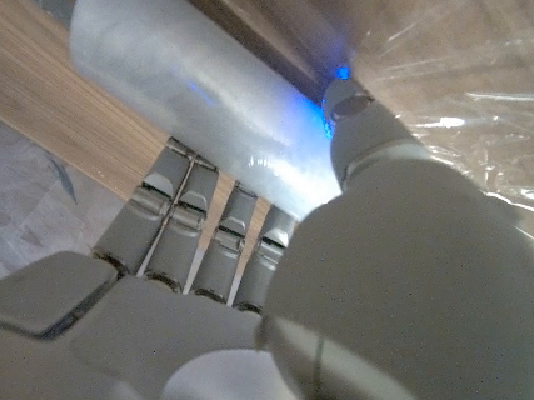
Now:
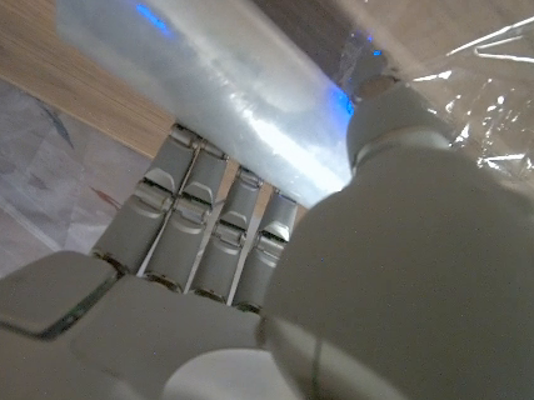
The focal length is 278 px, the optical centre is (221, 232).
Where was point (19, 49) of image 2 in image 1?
[35, 108]
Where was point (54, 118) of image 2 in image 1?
[60, 171]
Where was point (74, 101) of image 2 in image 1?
[85, 159]
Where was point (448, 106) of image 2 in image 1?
hidden
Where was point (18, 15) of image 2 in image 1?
[40, 80]
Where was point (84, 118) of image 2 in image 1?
[92, 174]
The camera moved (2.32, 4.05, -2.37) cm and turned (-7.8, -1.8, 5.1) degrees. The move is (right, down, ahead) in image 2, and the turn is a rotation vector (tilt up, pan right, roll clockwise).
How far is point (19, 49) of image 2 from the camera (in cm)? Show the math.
Same point in image 1: (35, 108)
Lens distortion: small, but non-square pixels can throw off triangulation
Depth ≈ 28.4 cm
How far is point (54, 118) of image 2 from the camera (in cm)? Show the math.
Same point in image 1: (60, 171)
Lens distortion: small, but non-square pixels can throw off triangulation
Depth ≈ 38.9 cm
